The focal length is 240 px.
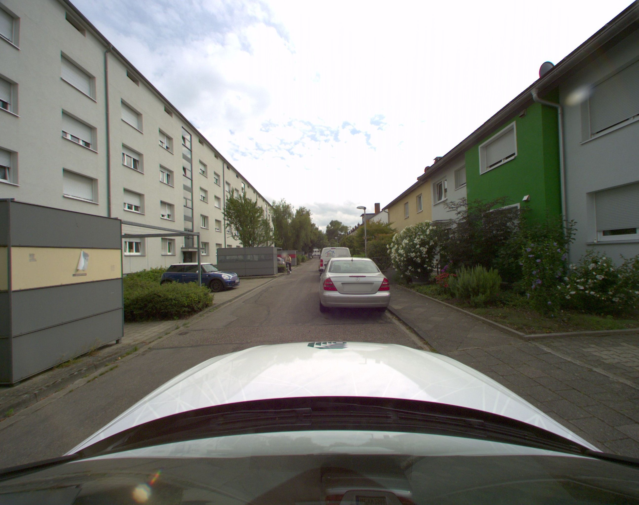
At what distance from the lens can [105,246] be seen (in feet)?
13.8

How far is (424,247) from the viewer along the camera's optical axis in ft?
30.3

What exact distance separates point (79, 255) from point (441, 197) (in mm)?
15802

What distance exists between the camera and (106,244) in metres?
4.19

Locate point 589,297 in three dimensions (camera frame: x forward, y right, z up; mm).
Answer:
(4962, 5505, -951)

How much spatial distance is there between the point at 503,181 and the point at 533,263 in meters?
5.03

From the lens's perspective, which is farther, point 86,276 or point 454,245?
point 454,245

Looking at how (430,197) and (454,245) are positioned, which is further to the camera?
(430,197)

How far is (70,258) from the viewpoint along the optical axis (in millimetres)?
3597

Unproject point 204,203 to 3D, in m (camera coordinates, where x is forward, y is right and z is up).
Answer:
(25.12, -12.58, 4.93)

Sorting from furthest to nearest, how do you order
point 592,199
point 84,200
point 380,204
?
1. point 380,204
2. point 84,200
3. point 592,199

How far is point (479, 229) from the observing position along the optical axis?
749 cm

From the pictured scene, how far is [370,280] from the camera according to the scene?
18.2 ft

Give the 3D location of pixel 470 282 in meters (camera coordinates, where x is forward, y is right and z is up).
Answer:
(5.83, 3.56, -0.76)

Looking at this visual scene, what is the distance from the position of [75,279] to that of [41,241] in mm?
709

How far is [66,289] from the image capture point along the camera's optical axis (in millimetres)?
3507

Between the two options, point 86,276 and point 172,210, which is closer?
point 86,276

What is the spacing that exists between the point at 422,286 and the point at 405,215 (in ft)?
41.2

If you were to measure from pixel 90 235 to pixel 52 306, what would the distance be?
116 centimetres

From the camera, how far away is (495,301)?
584 centimetres

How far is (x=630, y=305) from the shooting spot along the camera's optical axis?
4372 mm

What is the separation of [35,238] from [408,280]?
426 inches

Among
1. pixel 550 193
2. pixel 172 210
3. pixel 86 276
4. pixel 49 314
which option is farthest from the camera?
pixel 172 210
